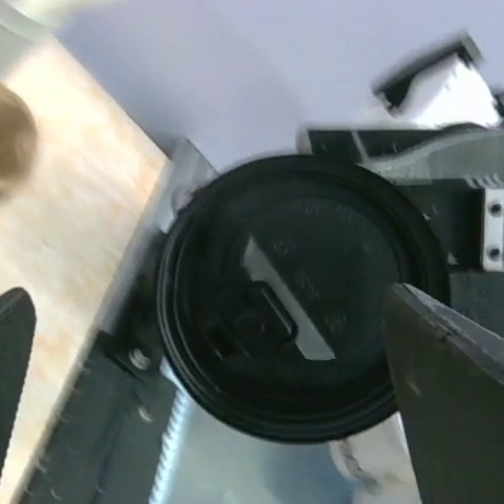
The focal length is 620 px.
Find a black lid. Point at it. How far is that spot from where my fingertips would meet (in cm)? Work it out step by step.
Where the fingertips would meet: at (207, 299), depth ≈ 14.9 cm
Black lid: at (301, 234), depth ≈ 19.8 cm
Forward = object depth − fingertip depth = 19.8 − 14.9 = 4.9 cm
Right of the fingertips ≈ 3.0 cm
Down from the fingertips ≈ -1.5 cm
Total distance = √(forward² + right² + down²) = √(4.9² + 3.0² + (-1.5)²) = 5.9 cm
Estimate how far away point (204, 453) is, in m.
0.624
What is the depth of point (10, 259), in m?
0.558
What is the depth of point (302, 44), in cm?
80.0
